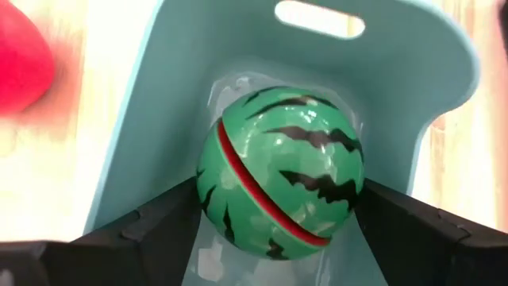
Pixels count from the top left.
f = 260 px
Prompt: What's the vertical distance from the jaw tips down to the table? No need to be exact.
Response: 20 millimetres

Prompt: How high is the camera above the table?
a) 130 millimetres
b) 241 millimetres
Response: a

